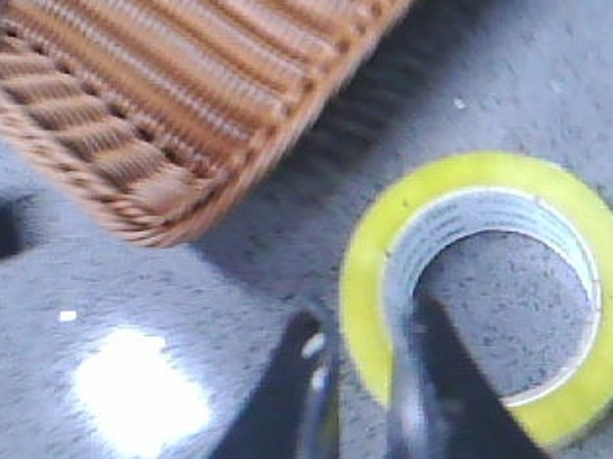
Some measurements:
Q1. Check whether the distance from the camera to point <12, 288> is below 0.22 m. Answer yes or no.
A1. no

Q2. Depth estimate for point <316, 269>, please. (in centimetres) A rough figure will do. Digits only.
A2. 42

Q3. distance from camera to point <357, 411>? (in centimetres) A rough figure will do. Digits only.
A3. 40

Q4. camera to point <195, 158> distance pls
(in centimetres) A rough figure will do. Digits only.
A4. 44

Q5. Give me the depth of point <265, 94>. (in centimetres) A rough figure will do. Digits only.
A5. 44

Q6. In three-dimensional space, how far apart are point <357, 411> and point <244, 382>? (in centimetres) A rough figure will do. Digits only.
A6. 5

